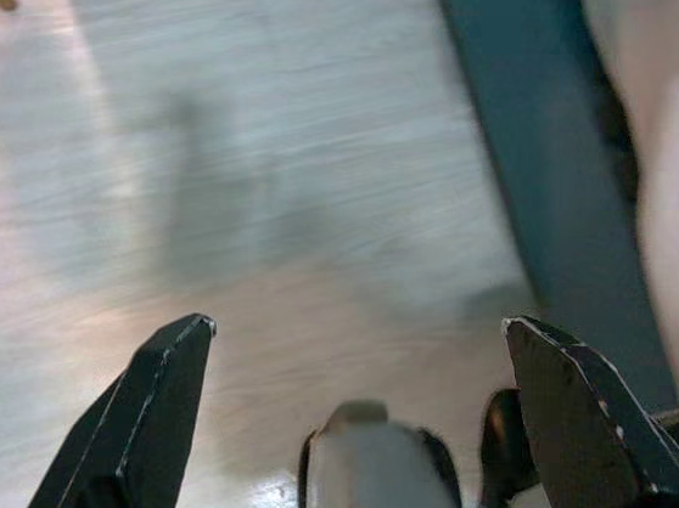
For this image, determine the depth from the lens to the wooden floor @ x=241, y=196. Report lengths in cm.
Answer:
63 cm
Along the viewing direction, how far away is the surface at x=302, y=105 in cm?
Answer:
66 cm
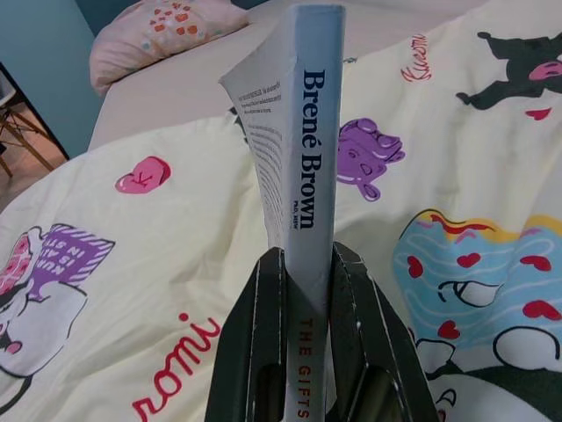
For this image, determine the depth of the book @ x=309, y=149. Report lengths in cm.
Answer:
8 cm
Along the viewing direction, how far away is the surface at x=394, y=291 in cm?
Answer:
25 cm
